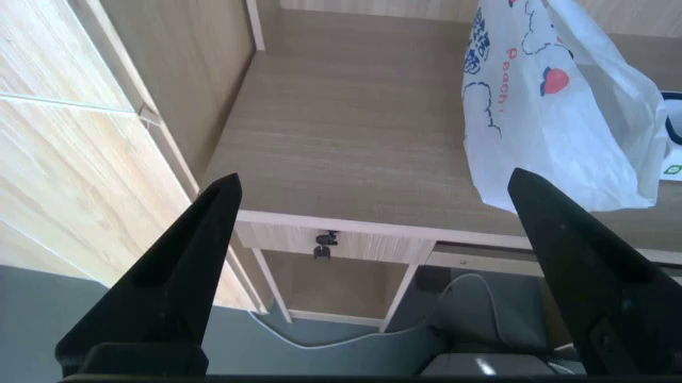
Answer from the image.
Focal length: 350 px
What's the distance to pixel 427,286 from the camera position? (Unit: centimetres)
108.4
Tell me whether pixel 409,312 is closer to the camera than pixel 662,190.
No
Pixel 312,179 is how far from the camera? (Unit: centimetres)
45.4
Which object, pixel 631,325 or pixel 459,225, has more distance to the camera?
pixel 459,225
